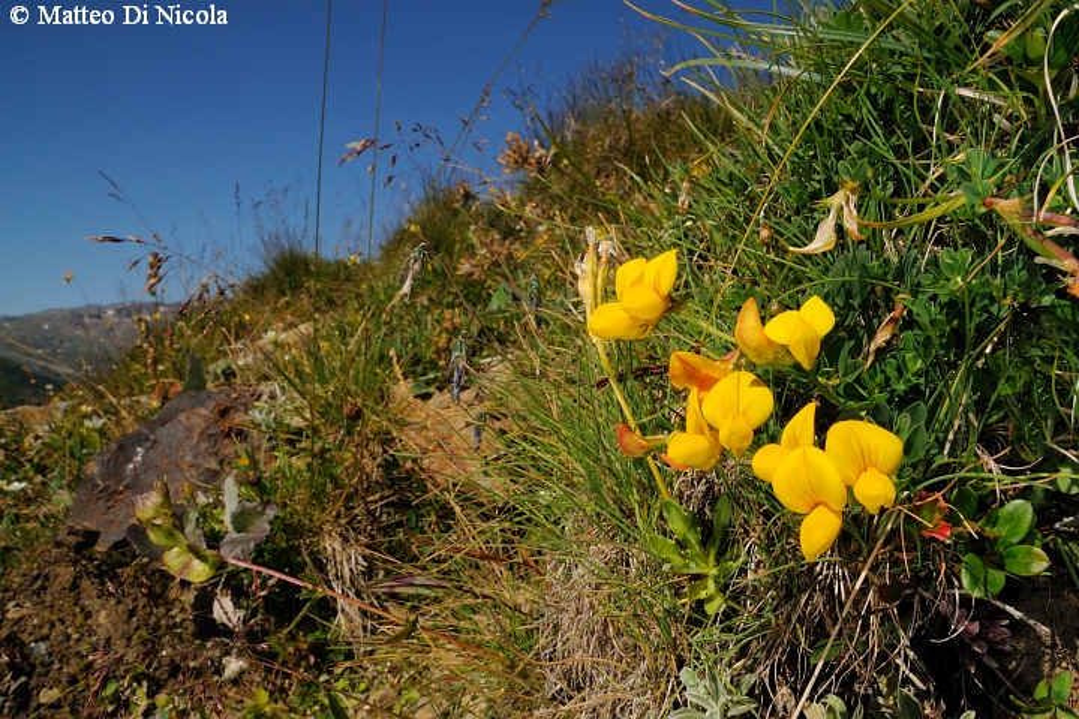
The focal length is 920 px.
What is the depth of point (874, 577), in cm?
15.5
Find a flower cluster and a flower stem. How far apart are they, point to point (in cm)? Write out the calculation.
Flower cluster: pixel (750, 402), depth ≈ 13.2 cm
Flower stem: pixel (628, 412), depth ≈ 15.1 cm
Gap in the image plane ≈ 1.6 cm
Depth gap = 15.1 - 13.2 = 1.9 cm
Total distance = √(gap in the image plane² + depth gap²) = √(1.6² + 1.9²) = 2.5 cm
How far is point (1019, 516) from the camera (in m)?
0.15
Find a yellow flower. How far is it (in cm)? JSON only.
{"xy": [811, 496], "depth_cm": 12.7}
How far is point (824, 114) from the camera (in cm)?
17.8
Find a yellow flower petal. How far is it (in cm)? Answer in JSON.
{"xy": [738, 409], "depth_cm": 13.3}
